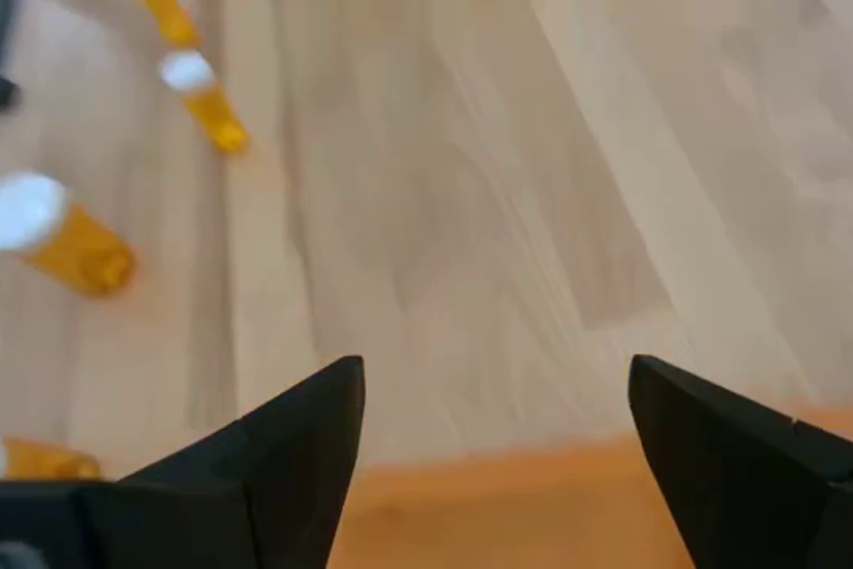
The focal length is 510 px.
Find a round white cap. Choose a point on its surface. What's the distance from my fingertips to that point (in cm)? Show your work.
Where the fingertips would meet: pixel (496, 372), depth ~ 10.9 cm
Round white cap: pixel (185, 71), depth ~ 29.4 cm
Forward = object depth - fingertip depth = 29.4 - 10.9 = 18.5 cm
Right of the fingertips ~ -16.2 cm
Down from the fingertips ~ -14.2 cm
Total distance = sqrt(forward**2 + right**2 + down**2) = sqrt(18.5**2 + (-16.2)**2 + (-14.2)**2) = 28.4 cm
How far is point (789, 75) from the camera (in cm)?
32.4
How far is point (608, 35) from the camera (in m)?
0.355
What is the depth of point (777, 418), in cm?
7.5
